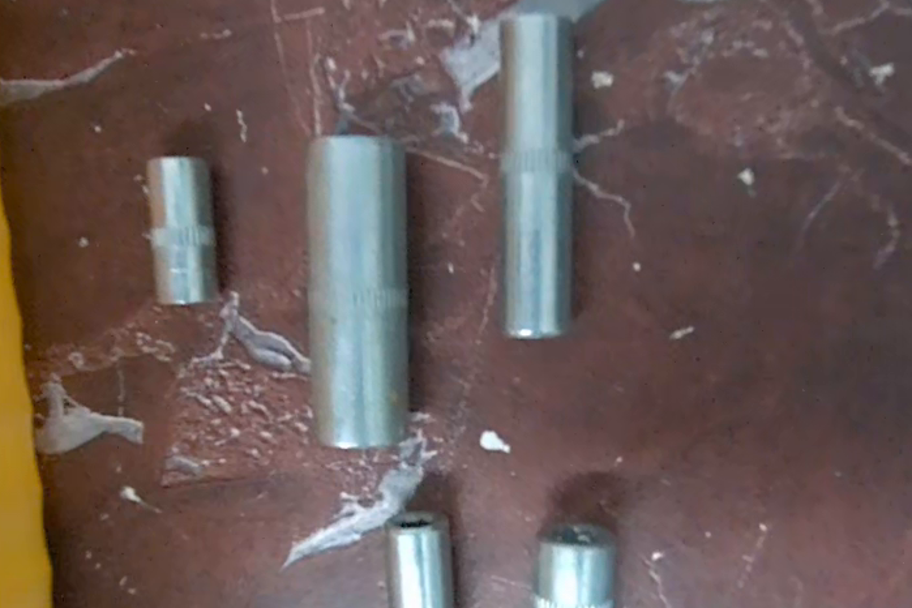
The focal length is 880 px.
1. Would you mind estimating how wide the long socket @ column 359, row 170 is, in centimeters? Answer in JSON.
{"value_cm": 1.6}
